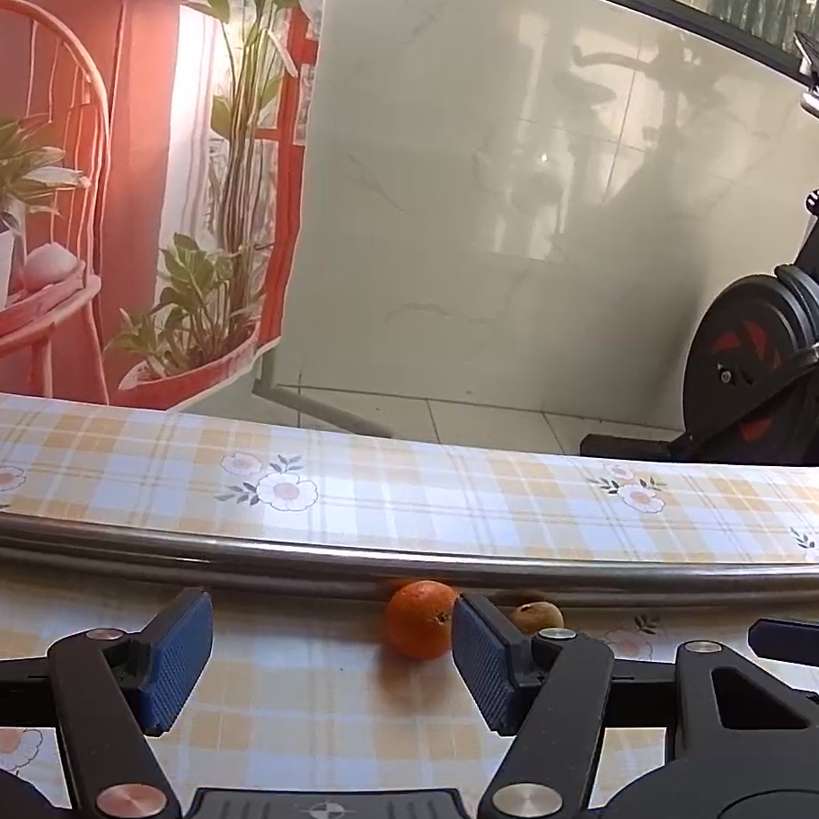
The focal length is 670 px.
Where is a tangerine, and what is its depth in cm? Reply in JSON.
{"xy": [418, 613], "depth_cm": 30.6}
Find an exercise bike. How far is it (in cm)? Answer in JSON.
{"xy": [778, 386], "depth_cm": 105.3}
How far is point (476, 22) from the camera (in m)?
1.103
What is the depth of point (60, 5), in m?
0.536
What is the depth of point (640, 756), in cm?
27.7
